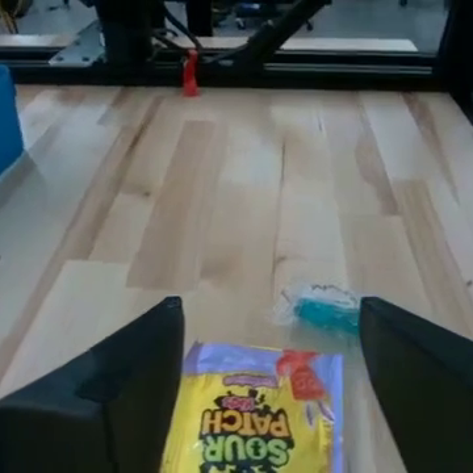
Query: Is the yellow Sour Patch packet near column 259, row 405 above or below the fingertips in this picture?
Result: Below.
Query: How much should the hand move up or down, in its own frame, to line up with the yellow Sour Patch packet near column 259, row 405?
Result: 76 mm down.
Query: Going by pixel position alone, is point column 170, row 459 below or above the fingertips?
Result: Below.
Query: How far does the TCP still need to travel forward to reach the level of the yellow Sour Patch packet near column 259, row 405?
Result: Approx. 53 mm.
